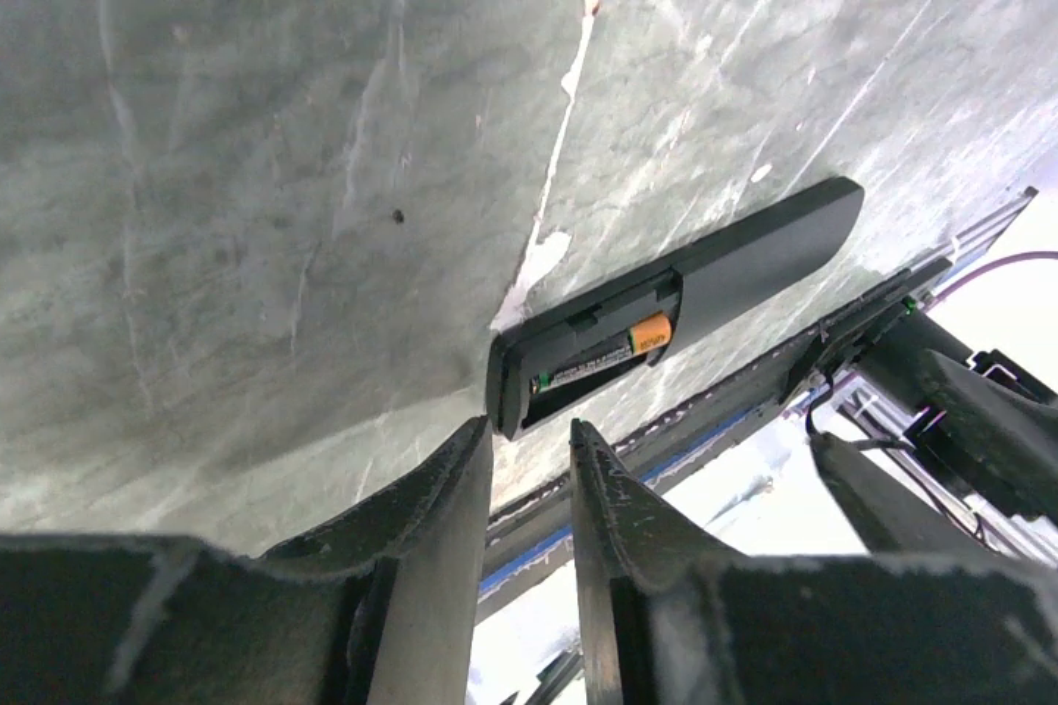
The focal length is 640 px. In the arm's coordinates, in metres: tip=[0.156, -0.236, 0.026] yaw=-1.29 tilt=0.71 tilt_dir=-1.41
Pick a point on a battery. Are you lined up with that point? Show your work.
Battery: at (650, 334)
Spot straight below the gripper: (493, 391)
Offset right in the picture: about 0.044 m
Offset up in the picture: about -0.005 m (as if seen from straight overhead; perspective puts the point's pixel above the landing spot)
Picture right, in the arm's axes = (cos(yaw), sin(yaw)) = (cos(-1.29), sin(-1.29)) = (0.277, -0.961)
Picture up, in the arm's axes = (-sin(yaw), cos(yaw)) = (0.961, 0.277)
Move = offset right * picture right + offset up * picture up = 0.044 * (0.277, -0.961) + (-0.005) * (0.961, 0.277) = (0.007, -0.044) m
Target = tip + move = (0.156, -0.236) + (0.007, -0.044) = (0.163, -0.280) m
Distance to move = sqrt(0.007^2 + (-0.044)^2) = 0.045 m
Lined up (within 0.02 m)? 0.045 >= 0.02, so no
